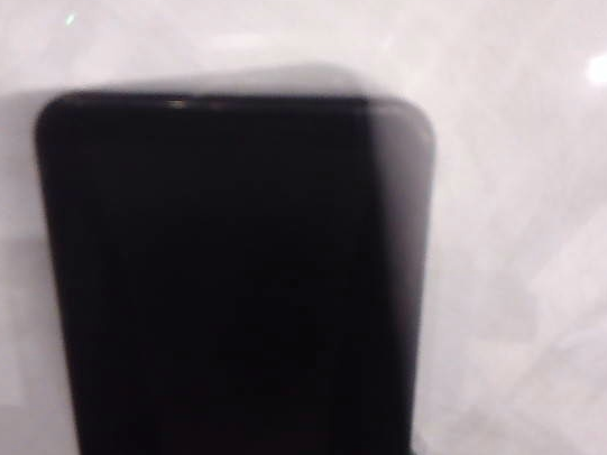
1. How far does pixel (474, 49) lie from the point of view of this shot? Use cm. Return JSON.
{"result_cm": 8.0}
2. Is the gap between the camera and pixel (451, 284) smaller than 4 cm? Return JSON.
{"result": false}
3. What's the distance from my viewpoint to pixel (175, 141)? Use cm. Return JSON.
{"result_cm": 7.5}
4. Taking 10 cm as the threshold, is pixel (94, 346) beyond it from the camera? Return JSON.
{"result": false}
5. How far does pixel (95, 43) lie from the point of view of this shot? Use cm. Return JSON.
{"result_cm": 8.4}
